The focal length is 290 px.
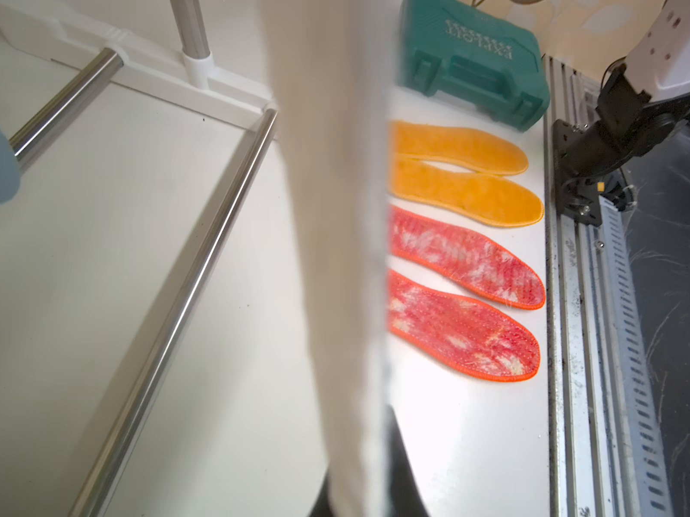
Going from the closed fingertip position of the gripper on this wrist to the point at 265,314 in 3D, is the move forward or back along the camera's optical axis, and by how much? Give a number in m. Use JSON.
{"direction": "forward", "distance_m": 0.166}

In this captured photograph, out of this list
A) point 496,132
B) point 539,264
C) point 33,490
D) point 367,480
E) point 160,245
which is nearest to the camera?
point 367,480

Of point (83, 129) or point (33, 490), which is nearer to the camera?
point (33, 490)

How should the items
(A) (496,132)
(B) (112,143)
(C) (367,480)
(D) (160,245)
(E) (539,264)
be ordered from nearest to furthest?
(C) (367,480) < (D) (160,245) < (B) (112,143) < (E) (539,264) < (A) (496,132)

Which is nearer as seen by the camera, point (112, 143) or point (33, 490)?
point (33, 490)

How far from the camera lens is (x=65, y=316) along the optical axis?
235mm

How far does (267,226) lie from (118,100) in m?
0.203

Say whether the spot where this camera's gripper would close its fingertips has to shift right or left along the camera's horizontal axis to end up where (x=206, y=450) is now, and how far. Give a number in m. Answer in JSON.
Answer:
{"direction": "left", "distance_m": 0.107}

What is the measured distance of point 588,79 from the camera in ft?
1.891

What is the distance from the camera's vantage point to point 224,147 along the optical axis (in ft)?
1.058

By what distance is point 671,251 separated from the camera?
1.310 feet

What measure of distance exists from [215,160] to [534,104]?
44.3cm

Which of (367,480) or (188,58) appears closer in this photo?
(367,480)

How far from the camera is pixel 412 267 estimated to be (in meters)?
0.308

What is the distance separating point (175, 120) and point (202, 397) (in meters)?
0.265

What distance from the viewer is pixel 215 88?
12.04 inches

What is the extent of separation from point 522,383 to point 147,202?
0.398 m

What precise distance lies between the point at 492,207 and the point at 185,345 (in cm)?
36.0

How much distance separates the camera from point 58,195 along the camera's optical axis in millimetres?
270

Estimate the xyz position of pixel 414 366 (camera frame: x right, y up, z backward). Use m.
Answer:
(0.066, -0.095, -0.266)

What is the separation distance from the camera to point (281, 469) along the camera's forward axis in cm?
21.8

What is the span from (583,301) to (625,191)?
243 millimetres

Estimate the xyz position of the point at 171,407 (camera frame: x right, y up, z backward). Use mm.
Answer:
(-125, -102, -223)

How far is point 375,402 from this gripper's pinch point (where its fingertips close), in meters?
0.155

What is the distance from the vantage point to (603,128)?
36.1 cm

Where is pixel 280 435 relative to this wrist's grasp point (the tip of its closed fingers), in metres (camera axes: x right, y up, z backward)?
(-0.057, -0.077, -0.132)

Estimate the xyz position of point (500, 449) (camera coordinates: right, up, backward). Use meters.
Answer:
(0.141, -0.162, -0.250)
